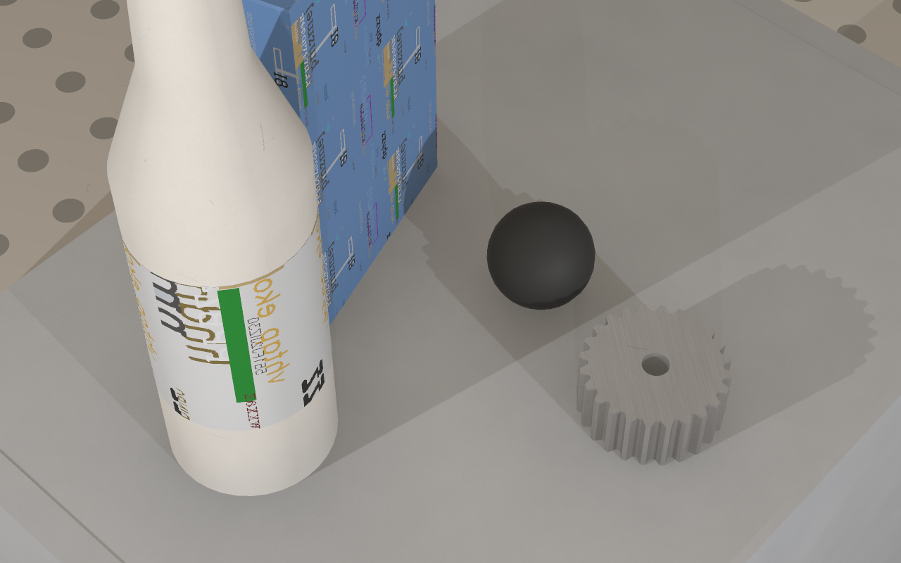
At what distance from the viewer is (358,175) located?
2.006 feet

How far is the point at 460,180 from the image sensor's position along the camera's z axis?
685mm

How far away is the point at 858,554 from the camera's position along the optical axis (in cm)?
73.1

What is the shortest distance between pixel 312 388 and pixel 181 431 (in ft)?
0.16

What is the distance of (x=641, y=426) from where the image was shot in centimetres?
58.8

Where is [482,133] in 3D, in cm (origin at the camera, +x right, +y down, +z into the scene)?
(1.3, -6.0, 70.1)

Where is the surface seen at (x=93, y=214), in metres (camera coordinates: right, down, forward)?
(-0.217, -0.040, 1.051)

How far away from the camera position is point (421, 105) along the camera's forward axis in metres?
0.65

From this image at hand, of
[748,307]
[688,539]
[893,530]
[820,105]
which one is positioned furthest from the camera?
[893,530]

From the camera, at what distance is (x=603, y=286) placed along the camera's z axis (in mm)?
651

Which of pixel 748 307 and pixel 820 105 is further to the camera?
pixel 820 105

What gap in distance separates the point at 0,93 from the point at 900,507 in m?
0.65

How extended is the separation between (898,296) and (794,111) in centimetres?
10.1

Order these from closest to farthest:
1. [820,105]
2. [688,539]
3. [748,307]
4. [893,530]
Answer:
[688,539], [748,307], [820,105], [893,530]

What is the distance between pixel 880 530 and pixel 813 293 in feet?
0.48

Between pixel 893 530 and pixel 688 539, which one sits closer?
pixel 688 539

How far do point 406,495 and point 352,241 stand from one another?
97mm

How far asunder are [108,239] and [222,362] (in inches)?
6.00

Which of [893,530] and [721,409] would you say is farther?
[893,530]

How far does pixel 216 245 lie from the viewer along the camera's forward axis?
19.29 inches

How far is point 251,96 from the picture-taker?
0.47 meters

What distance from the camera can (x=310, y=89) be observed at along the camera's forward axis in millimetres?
546

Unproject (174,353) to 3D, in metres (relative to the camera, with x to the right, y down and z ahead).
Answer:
(-0.086, 0.022, 0.537)
